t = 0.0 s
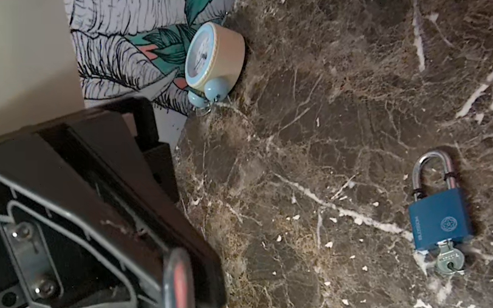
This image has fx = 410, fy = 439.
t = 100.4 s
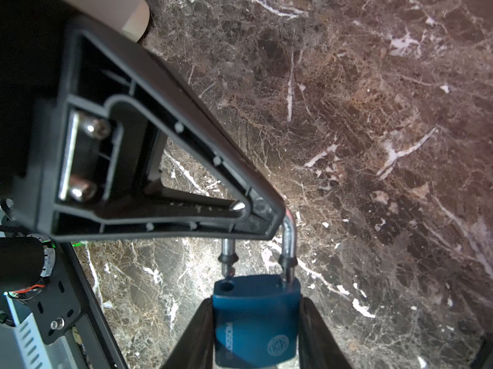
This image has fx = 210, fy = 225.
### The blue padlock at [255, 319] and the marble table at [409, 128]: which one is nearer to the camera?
blue padlock

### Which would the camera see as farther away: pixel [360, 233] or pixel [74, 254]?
pixel [74, 254]

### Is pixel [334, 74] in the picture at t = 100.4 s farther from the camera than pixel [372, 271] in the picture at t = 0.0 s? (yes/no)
No

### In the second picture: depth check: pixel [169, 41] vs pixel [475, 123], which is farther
pixel [169, 41]

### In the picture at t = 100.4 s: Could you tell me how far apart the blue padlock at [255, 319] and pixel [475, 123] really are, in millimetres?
264

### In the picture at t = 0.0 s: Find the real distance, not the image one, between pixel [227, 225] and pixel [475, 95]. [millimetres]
299

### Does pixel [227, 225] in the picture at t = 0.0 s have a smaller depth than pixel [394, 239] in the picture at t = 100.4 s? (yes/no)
No

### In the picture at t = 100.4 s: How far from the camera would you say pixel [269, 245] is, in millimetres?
223

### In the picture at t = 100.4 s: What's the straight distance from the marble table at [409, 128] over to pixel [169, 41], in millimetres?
333

